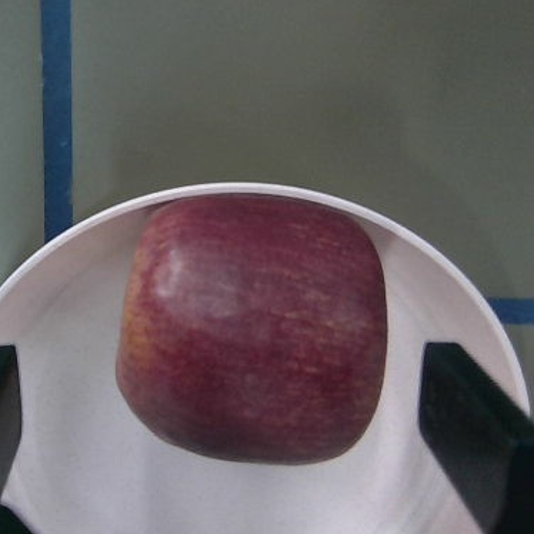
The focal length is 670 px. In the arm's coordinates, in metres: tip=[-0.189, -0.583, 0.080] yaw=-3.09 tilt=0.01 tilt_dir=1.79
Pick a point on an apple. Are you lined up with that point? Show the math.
Apple: pixel (250, 326)
Spot straight below the gripper: (218, 363)
Error right in the image ≈ 0.007 m
Error up in the image ≈ 0.011 m
Image right, in the arm's axes = (cos(yaw), sin(yaw)) = (cos(-3.09), sin(-3.09)) = (-0.999, -0.052)
Image up, in the arm's axes = (-sin(yaw), cos(yaw)) = (0.052, -0.999)
Move = error right × image right + error up × image up = 0.007 × (-0.999, -0.052) + 0.011 × (0.052, -0.999) = (-0.006, -0.011) m
Target = tip + move = (-0.189, -0.583) + (-0.006, -0.011) = (-0.195, -0.594) m
Length of the move = √((-0.006)² + (-0.011)²) = 0.013 m
Lined up (within 0.02 m)? 0.013 < 0.02, so yes
